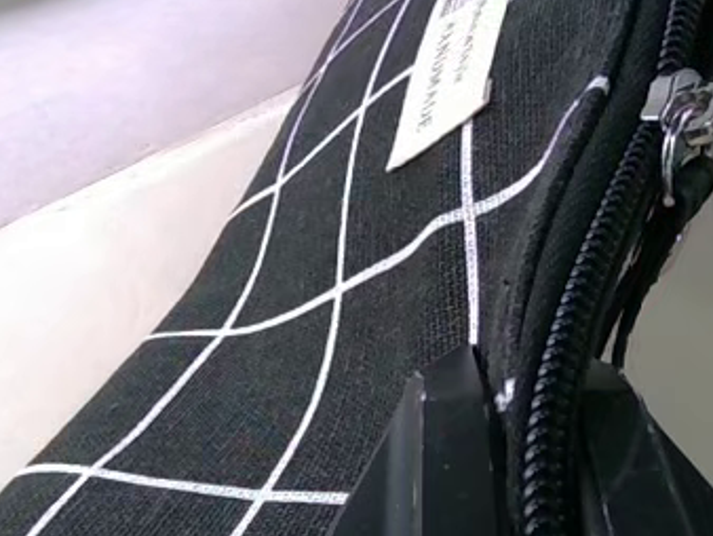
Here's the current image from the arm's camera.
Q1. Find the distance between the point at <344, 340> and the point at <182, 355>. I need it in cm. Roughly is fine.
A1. About 4 centimeters

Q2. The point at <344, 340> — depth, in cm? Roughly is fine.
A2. About 13 centimeters

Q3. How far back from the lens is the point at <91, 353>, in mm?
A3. About 166 millimeters

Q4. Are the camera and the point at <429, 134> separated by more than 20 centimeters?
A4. No

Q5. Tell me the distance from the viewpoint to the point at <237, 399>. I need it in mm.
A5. About 139 millimeters

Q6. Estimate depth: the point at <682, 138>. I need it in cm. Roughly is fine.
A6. About 9 centimeters

